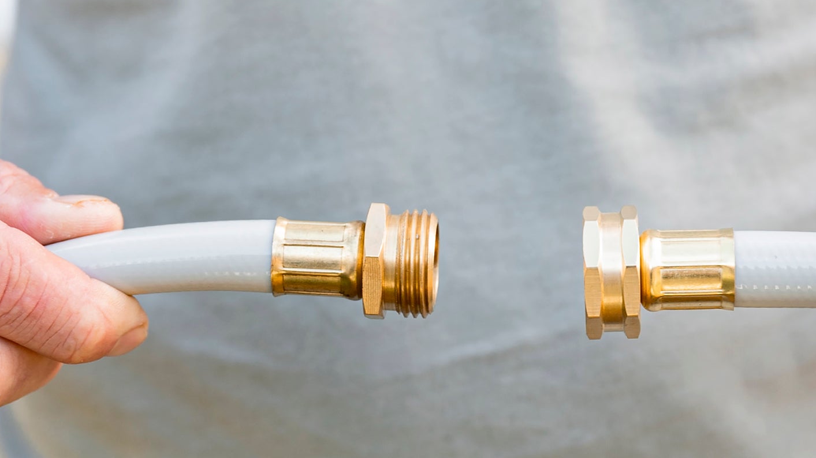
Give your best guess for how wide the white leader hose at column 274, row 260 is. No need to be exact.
0.02 m
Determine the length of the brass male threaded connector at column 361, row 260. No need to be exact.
0.04 m
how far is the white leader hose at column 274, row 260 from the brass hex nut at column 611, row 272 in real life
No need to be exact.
0.09 m
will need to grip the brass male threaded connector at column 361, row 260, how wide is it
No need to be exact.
0.03 m
